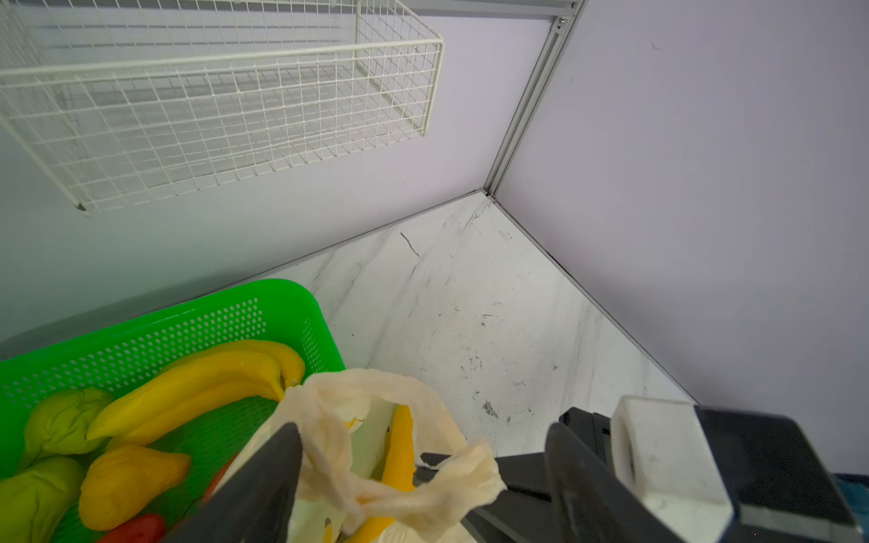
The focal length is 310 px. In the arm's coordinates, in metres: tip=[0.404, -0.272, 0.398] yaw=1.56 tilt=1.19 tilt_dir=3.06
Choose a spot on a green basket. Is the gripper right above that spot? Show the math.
Green basket: at (116, 357)
Going straight down, the gripper lands at: (365, 527)
Gap right in the picture: about -0.305 m
Gap up in the picture: about 0.138 m
Picture right, in the arm's axes = (cos(yaw), sin(yaw)) = (cos(1.56), sin(1.56)) = (0.011, 1.000)
Picture up, in the arm's axes = (-sin(yaw), cos(yaw)) = (-1.000, 0.011)
Move = gap right * picture right + gap up * picture up = -0.305 * (0.011, 1.000) + 0.138 * (-1.000, 0.011) = (-0.141, -0.303) m
Goal = tip + move = (0.404, -0.272) + (-0.141, -0.303) = (0.263, -0.575) m
Length of the move = sqrt((-0.141)^2 + (-0.303)^2) = 0.334 m
Lined up (within 0.02 m)? 0.334 >= 0.02, so no
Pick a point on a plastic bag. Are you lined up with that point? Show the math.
Plastic bag: at (478, 487)
Going straight down, the gripper lands at: (365, 527)
Gap right in the picture: about 0.033 m
Gap up in the picture: about -0.005 m (as if seen from straight overhead; perspective puts the point's pixel above the landing spot)
Picture right, in the arm's axes = (cos(yaw), sin(yaw)) = (cos(1.56), sin(1.56)) = (0.011, 1.000)
Picture up, in the arm's axes = (-sin(yaw), cos(yaw)) = (-1.000, 0.011)
Move = gap right * picture right + gap up * picture up = 0.033 * (0.011, 1.000) + (-0.005) * (-1.000, 0.011) = (0.005, 0.033) m
Goal = tip + move = (0.404, -0.272) + (0.005, 0.033) = (0.409, -0.239) m
Length of the move = sqrt(0.005^2 + 0.033^2) = 0.033 m
Lined up (within 0.02 m)? 0.033 >= 0.02, so no
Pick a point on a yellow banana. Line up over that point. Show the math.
Yellow banana: at (218, 368)
Going straight down, the gripper lands at: (365, 527)
Gap right in the picture: about -0.193 m
Gap up in the picture: about 0.134 m
Picture right, in the arm's axes = (cos(yaw), sin(yaw)) = (cos(1.56), sin(1.56)) = (0.011, 1.000)
Picture up, in the arm's axes = (-sin(yaw), cos(yaw)) = (-1.000, 0.011)
Move = gap right * picture right + gap up * picture up = -0.193 * (0.011, 1.000) + 0.134 * (-1.000, 0.011) = (-0.136, -0.192) m
Goal = tip + move = (0.404, -0.272) + (-0.136, -0.192) = (0.268, -0.464) m
Length of the move = sqrt((-0.136)^2 + (-0.192)^2) = 0.235 m
Lined up before the move (within 0.02 m)? 0.235 >= 0.02, so no
